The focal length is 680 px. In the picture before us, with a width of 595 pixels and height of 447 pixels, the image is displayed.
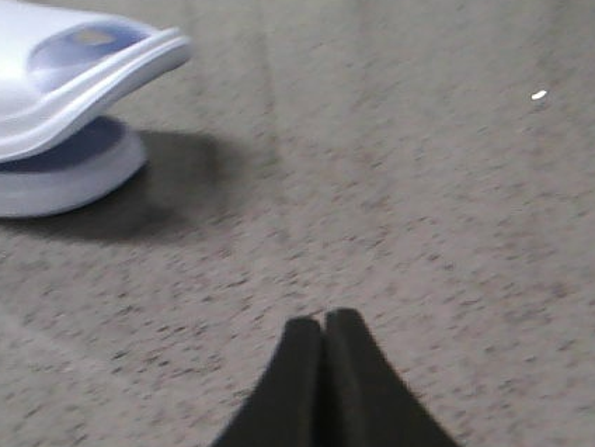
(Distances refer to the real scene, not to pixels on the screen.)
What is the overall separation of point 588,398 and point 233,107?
281mm

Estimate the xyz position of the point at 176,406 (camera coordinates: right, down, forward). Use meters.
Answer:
(-0.041, 0.061, 0.238)

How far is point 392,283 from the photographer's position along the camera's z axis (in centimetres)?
27.2

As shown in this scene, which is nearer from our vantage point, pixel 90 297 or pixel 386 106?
pixel 90 297

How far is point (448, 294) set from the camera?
0.860ft

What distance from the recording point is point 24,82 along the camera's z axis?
27.7 centimetres

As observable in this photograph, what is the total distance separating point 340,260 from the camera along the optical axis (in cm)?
28.9

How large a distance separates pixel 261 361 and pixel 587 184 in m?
0.169

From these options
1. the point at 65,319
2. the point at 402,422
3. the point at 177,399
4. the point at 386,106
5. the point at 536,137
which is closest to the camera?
the point at 402,422

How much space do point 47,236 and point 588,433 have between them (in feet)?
0.821

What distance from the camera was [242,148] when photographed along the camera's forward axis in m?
0.384

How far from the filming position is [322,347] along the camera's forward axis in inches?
3.95

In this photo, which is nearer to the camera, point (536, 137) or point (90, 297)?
point (90, 297)

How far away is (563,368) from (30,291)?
0.216 m

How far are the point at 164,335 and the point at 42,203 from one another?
0.374 ft

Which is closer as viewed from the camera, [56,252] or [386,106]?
[56,252]

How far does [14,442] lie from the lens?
23.7cm

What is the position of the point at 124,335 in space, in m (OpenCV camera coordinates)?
(-0.066, 0.042, 0.271)

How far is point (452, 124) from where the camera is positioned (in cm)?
37.2

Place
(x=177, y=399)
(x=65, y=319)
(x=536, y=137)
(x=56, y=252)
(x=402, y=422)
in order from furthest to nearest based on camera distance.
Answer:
(x=536, y=137) > (x=56, y=252) > (x=65, y=319) > (x=177, y=399) > (x=402, y=422)

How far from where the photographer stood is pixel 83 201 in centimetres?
34.2

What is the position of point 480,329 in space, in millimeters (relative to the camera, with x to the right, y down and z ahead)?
(65, 38, 245)

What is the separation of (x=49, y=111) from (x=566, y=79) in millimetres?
288
